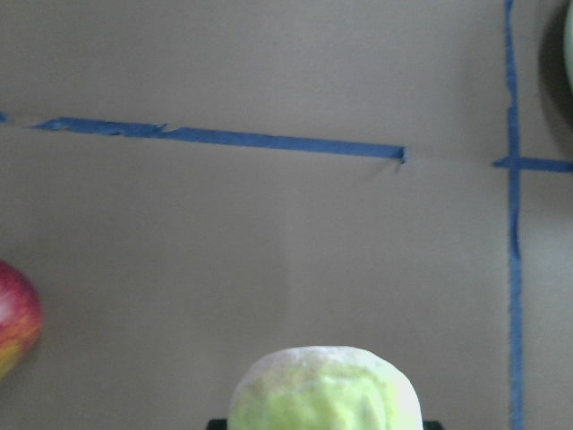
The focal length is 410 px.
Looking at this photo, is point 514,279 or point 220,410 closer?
point 220,410

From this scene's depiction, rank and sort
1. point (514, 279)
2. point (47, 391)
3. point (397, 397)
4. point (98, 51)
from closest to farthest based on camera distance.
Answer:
1. point (397, 397)
2. point (47, 391)
3. point (98, 51)
4. point (514, 279)

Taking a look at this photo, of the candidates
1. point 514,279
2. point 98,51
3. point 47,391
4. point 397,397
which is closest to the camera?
point 397,397

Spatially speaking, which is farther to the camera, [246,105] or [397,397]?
[246,105]

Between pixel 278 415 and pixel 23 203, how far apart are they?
0.720 ft

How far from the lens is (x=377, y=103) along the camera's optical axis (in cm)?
31.8

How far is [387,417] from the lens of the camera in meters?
0.162

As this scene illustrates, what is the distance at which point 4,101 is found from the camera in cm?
27.9

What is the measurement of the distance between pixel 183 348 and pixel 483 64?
1.038ft

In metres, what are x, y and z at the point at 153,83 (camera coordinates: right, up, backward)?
(-0.096, 0.093, -0.296)

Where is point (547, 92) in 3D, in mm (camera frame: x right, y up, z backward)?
(214, 100, -341)

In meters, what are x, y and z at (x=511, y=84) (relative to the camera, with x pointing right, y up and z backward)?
(0.183, 0.105, -0.337)

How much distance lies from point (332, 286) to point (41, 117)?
23.1 centimetres

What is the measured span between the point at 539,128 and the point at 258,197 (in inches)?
9.29

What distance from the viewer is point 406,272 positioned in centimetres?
30.3

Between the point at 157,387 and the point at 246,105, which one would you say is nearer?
the point at 157,387

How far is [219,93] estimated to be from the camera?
30.1 cm

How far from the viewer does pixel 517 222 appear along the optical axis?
322 mm

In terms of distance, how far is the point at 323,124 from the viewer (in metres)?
0.310

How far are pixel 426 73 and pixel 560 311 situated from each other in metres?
0.211

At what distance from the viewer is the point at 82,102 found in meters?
0.287

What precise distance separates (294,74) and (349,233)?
0.413 feet

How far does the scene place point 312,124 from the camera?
0.308m
